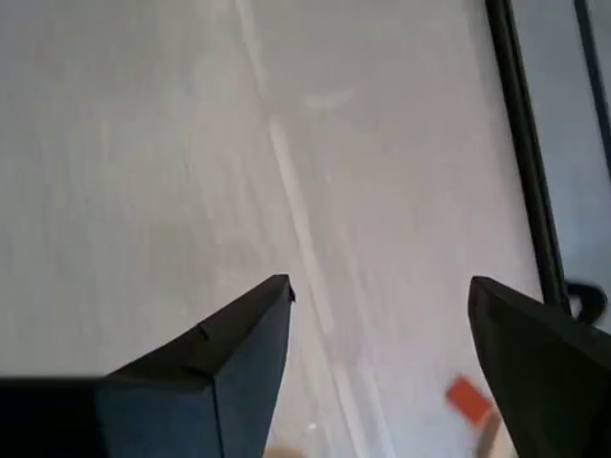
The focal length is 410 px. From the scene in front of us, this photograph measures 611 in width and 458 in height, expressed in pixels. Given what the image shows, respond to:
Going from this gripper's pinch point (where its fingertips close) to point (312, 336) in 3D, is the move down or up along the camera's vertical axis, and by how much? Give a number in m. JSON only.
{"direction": "down", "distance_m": 0.084}

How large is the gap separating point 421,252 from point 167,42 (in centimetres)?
30.7

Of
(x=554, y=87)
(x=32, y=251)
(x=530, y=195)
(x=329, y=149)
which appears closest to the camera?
(x=32, y=251)

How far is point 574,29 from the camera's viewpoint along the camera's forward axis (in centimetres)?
157.5

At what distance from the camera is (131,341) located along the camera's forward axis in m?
0.36

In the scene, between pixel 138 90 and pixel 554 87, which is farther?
pixel 554 87

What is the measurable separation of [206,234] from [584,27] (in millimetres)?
1919

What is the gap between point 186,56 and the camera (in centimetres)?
36.4

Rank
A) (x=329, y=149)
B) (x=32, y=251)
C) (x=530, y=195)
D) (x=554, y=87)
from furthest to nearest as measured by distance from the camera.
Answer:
(x=554, y=87)
(x=530, y=195)
(x=329, y=149)
(x=32, y=251)

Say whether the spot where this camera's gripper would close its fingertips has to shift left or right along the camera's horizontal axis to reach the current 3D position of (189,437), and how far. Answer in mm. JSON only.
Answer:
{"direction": "left", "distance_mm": 33}

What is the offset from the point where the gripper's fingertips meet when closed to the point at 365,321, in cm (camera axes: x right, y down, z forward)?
(4.2, 7.4, 30.1)

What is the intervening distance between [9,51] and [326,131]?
258 mm

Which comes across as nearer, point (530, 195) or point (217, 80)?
point (217, 80)

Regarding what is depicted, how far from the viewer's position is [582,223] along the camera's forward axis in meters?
1.61

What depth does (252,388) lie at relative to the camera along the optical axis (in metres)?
0.07

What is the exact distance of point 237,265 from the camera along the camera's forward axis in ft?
1.24

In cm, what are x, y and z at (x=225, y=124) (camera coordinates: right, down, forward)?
(-7.0, -9.3, 37.3)

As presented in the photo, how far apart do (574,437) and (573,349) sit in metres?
0.01

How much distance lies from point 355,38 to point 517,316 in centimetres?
38.3

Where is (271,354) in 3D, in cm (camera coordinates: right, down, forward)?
(-0.7, 2.6, 8.7)

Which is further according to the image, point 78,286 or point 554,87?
point 554,87

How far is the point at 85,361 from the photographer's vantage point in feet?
1.14

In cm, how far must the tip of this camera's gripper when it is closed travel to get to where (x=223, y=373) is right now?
5.6

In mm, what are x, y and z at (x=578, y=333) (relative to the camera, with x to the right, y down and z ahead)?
(48, 19, 69)

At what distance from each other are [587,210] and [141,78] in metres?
1.81

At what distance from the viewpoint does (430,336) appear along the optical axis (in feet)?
1.40

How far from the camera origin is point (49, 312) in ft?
1.11
